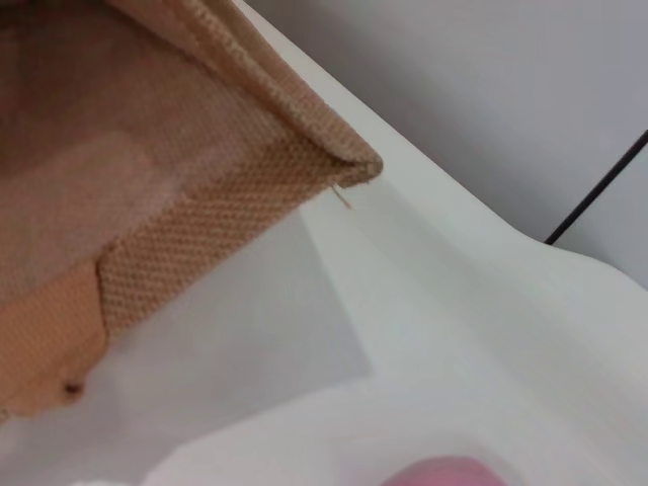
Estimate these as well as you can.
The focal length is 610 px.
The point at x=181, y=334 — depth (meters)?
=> 0.248 meters
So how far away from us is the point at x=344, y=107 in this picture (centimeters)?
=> 33.3 centimeters
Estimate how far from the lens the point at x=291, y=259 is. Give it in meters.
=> 0.275 meters
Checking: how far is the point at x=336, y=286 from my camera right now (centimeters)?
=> 27.1 centimeters
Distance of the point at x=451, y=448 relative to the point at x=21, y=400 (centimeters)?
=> 15.3 centimeters
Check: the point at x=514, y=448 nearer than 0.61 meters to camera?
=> yes
